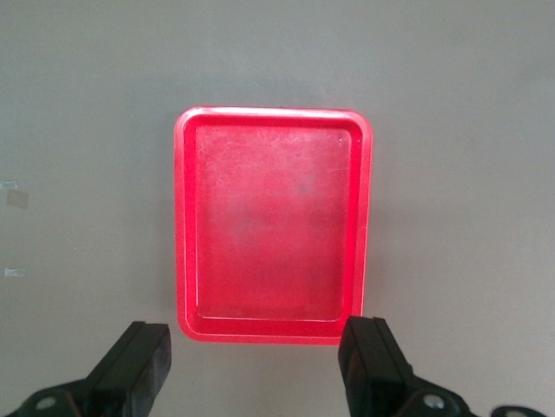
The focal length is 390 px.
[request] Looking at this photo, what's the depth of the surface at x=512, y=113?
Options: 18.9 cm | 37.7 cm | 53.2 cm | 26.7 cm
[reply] 53.2 cm
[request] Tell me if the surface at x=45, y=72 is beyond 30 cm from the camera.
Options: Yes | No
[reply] Yes
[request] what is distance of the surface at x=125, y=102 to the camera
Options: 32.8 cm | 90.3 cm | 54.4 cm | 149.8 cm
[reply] 54.4 cm
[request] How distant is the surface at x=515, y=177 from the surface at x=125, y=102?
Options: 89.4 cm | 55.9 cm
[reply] 55.9 cm
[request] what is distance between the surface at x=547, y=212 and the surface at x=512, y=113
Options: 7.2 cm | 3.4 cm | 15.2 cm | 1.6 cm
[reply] 15.2 cm
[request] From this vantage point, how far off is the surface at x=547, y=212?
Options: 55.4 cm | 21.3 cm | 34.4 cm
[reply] 55.4 cm
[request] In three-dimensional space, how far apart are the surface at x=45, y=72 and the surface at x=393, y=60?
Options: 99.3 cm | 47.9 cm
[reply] 47.9 cm
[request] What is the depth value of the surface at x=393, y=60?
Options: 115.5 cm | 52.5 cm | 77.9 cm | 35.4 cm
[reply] 52.5 cm
